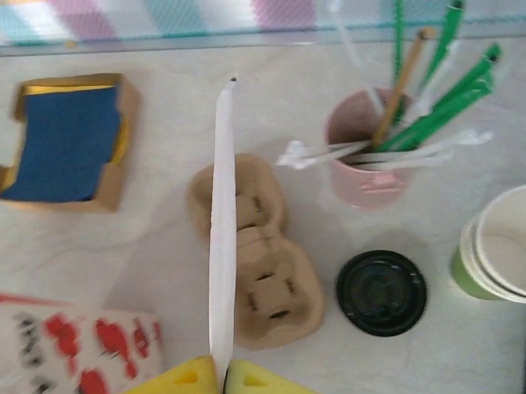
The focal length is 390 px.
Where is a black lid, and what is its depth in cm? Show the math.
Pixel: (381, 287)
Endpoints: (350, 260), (414, 324)
Size in the image = √((414 − 350)² + (324 − 260)²) = 91 px
Physical size ≈ 9.0 cm
Depth = focal length × physical size ÷ size in the image = 390 × 9.0 ÷ 91 = 38.6 cm
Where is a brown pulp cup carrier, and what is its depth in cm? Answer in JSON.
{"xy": [280, 295], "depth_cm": 43.1}
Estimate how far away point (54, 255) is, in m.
0.603
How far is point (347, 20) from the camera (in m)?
0.544
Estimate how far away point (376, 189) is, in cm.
40.1
